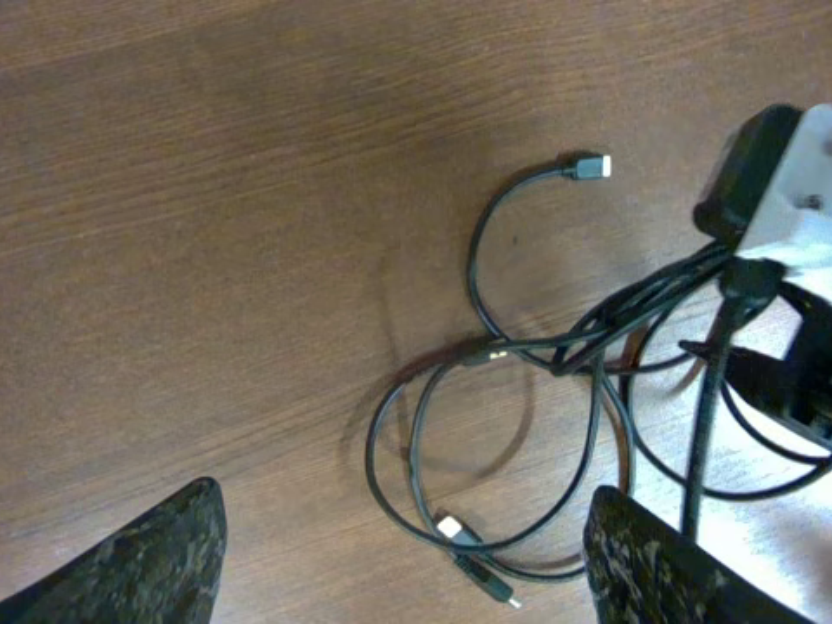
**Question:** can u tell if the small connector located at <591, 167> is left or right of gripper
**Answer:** right

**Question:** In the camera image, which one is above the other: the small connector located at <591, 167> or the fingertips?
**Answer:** the small connector located at <591, 167>

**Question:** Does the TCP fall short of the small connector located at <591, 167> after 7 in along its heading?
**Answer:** yes

